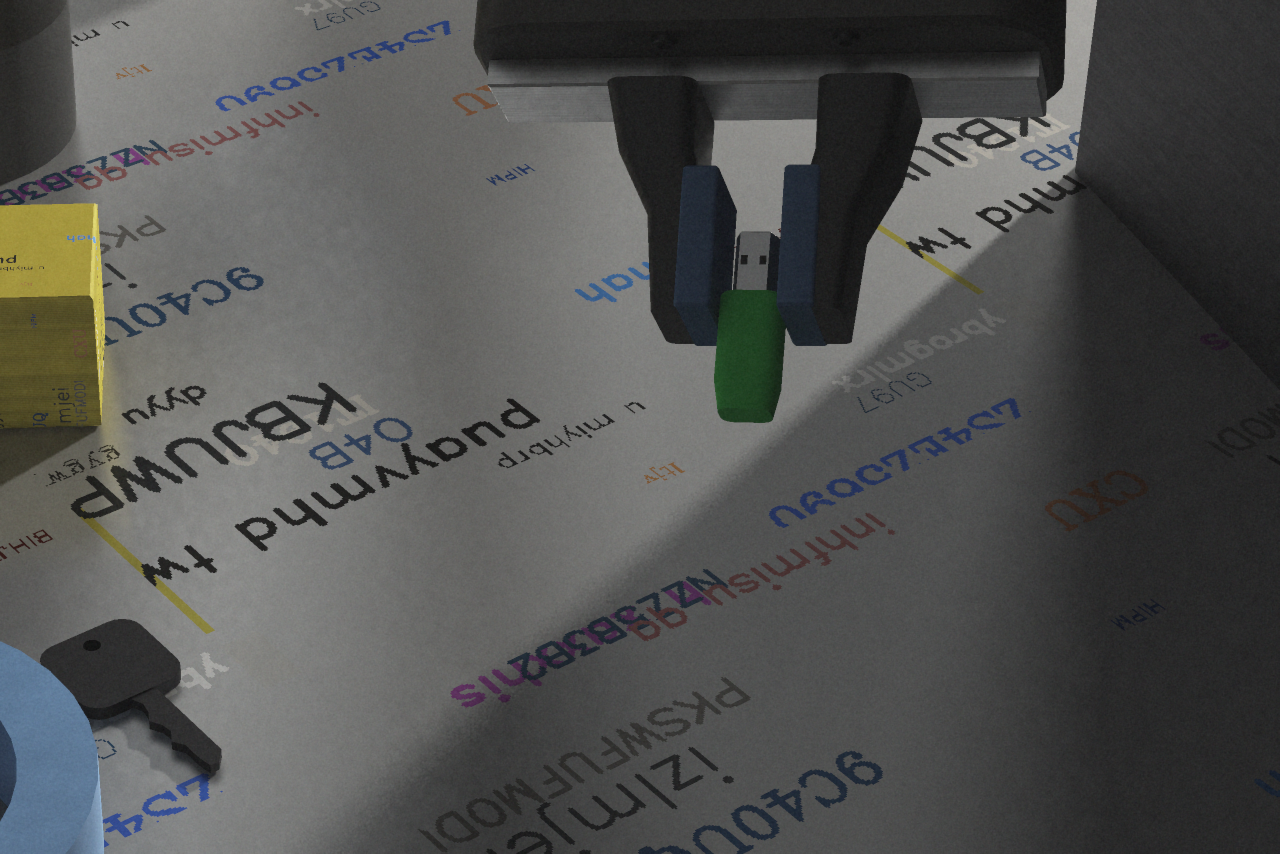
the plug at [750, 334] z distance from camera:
62 centimeters.
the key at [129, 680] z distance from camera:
75 centimeters.
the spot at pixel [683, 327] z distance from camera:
63 centimeters.
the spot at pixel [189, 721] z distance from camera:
74 centimeters.
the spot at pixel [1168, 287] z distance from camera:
90 centimeters.
